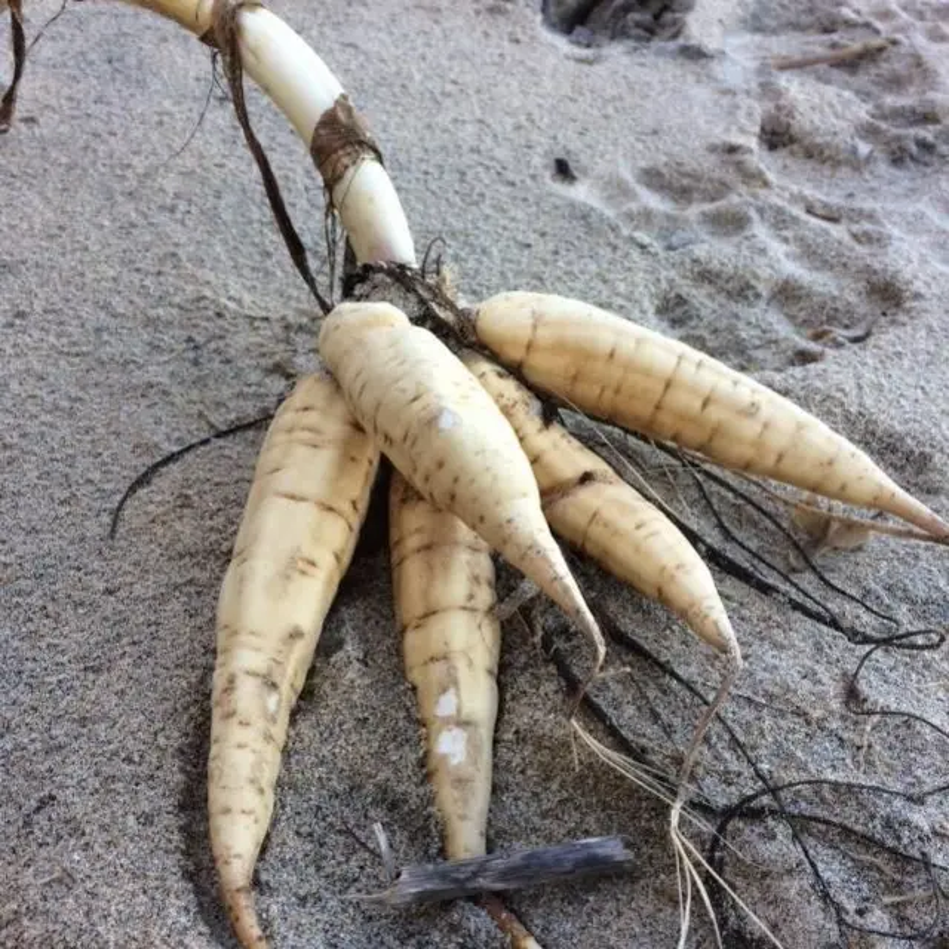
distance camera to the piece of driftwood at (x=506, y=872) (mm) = 394
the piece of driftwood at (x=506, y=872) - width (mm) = 8
